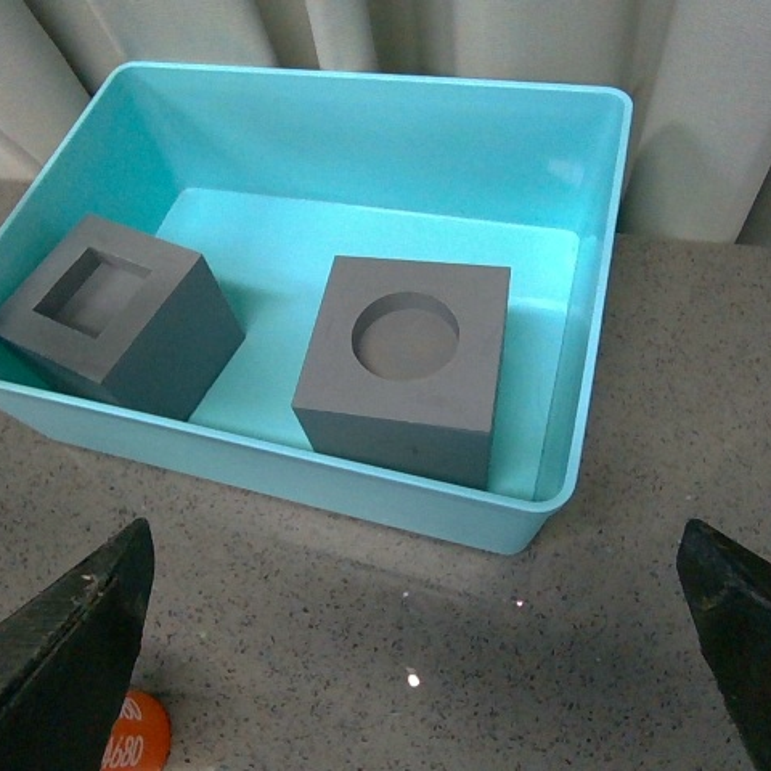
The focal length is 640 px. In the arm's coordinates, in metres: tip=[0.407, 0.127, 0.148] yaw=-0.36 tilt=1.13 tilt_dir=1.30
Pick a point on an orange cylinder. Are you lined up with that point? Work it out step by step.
Orange cylinder: pixel (134, 736)
Spot straight below the gripper: (455, 724)
Error right in the picture ≈ -0.139 m
Error up in the picture ≈ -0.008 m
Picture right, in the arm's axes = (cos(yaw), sin(yaw)) = (cos(-0.36), sin(-0.36)) = (0.936, -0.352)
Picture up, in the arm's axes = (-sin(yaw), cos(yaw)) = (0.352, 0.936)
Move = error right × picture right + error up × picture up = -0.139 × (0.936, -0.352) + (-0.008) × (0.352, 0.936) = (-0.133, 0.041) m
Goal = tip + move = (0.407, 0.127) + (-0.133, 0.041) = (0.274, 0.168) m
Distance to move = √((-0.133)² + 0.041²) = 0.139 m
Lined up (within 0.02 m)? 0.139 ≥ 0.02, so no
